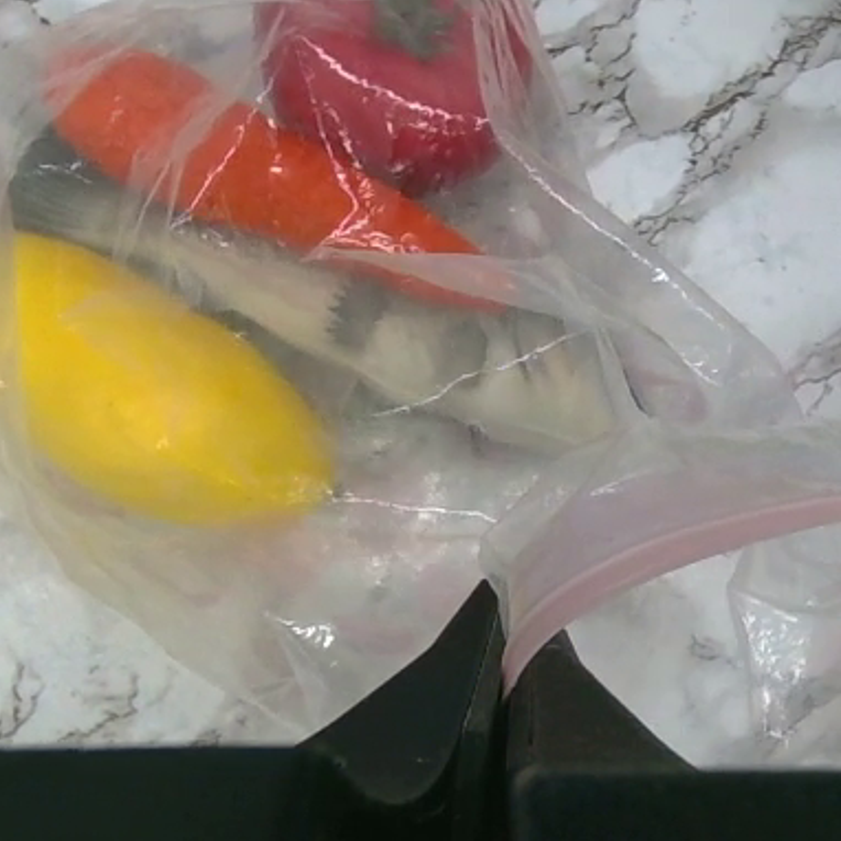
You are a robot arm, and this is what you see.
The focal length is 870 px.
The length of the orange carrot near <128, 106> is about 11.5cm.
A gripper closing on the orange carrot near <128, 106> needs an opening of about 3.3cm.
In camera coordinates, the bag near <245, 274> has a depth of 25.8cm.
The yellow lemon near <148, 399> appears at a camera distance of 23.4cm.
